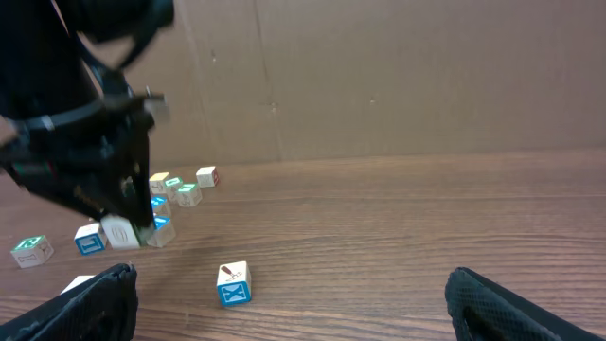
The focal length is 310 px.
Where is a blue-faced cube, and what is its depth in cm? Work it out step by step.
Location: (91, 238)
Opposite edges: (86, 225), (94, 252)
Span in the image = sqrt((94 - 86)^2 + (252 - 225)^2) = 28 px
Physical span: about 4.1 cm
Depth = focal length * physical span / span in the image = 310 * 4.1 / 28 = 45.4 cm
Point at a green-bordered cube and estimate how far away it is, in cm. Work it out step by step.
Location: (187, 193)
Opposite edges: (177, 194), (201, 194)
Span in the image = 201 - 177 = 24 px
Physical span: about 3.9 cm
Depth = focal length * physical span / span in the image = 310 * 3.9 / 24 = 50.4 cm
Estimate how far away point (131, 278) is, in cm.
8.7
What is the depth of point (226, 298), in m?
0.32
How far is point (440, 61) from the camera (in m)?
0.53
